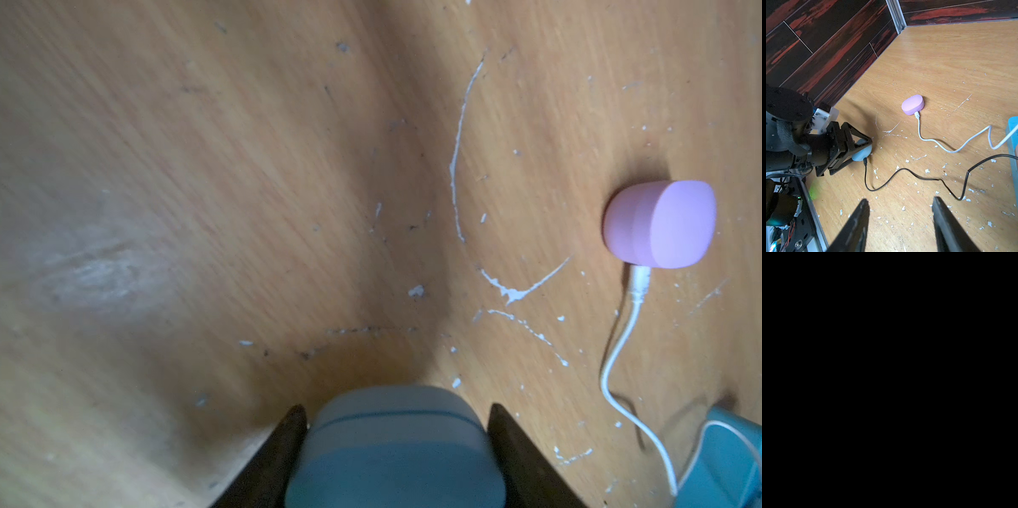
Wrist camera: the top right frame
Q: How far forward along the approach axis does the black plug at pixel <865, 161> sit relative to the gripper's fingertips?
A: 211 millimeters in the pointing direction.
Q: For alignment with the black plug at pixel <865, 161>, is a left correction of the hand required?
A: Yes.
